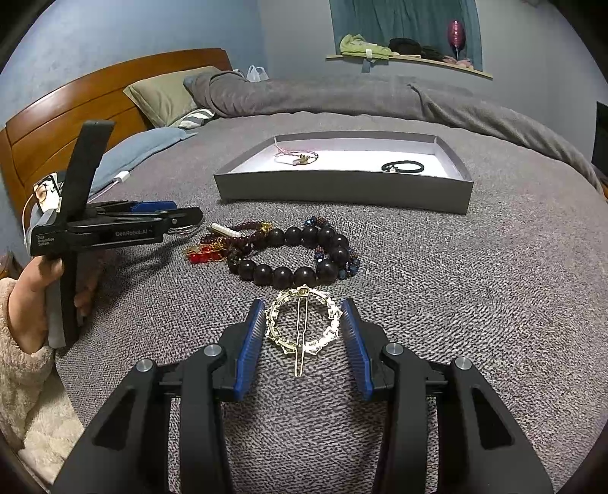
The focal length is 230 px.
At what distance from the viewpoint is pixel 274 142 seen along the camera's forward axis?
1.304ft

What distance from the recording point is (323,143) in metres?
0.38

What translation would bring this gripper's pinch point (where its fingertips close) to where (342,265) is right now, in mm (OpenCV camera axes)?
(27, -26, 25)

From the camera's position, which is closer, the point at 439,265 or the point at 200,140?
the point at 439,265

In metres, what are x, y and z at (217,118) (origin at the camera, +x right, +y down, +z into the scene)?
(-0.406, -0.639, 0.965)

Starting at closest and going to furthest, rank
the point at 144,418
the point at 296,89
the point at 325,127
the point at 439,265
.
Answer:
the point at 144,418, the point at 439,265, the point at 325,127, the point at 296,89

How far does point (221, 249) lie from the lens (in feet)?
0.62

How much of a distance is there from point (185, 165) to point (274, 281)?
0.45 m

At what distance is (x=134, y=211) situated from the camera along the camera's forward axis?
212 mm

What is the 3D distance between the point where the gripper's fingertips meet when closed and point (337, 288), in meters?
0.03

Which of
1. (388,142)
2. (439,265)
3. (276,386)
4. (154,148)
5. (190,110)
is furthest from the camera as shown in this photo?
(190,110)

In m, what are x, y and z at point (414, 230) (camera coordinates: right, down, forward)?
(0.097, -0.016, 0.182)

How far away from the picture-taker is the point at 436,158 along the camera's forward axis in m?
0.31

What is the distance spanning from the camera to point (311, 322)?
4.98 inches

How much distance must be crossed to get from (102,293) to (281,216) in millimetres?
202

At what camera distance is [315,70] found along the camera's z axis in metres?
1.81

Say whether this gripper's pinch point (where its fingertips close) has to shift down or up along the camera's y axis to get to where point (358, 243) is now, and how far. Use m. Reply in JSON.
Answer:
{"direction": "up", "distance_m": 0.042}

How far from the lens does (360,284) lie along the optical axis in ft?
0.48

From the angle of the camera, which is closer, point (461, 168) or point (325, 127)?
point (461, 168)

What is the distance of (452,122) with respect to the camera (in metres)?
0.52

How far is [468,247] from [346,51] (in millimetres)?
2313

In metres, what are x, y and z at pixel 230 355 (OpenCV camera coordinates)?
(-0.025, 0.039, 0.076)

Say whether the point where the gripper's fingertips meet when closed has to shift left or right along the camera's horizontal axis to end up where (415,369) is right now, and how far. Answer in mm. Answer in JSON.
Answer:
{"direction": "right", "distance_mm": 36}

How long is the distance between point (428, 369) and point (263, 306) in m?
0.08

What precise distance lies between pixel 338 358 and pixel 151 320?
0.13 m

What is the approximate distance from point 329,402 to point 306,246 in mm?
122

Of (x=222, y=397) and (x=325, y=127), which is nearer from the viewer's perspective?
(x=222, y=397)
